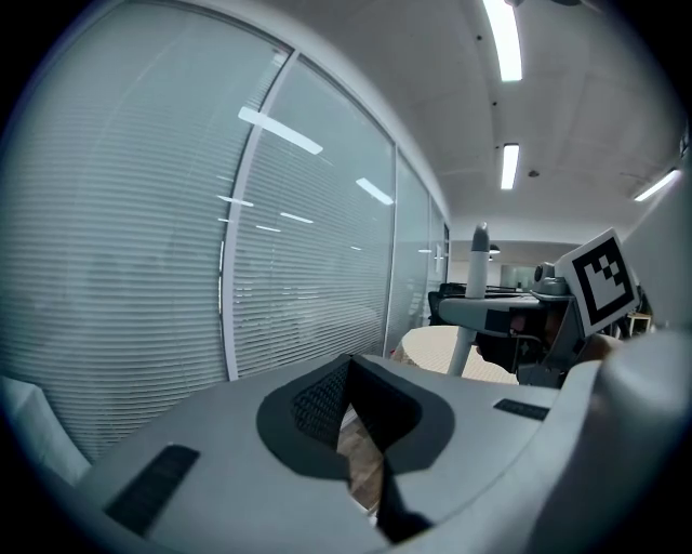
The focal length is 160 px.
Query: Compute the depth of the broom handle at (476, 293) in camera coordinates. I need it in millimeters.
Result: 152 mm
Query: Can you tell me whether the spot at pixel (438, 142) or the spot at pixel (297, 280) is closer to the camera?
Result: The spot at pixel (297, 280)
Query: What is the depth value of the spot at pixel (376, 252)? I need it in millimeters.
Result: 1103 mm
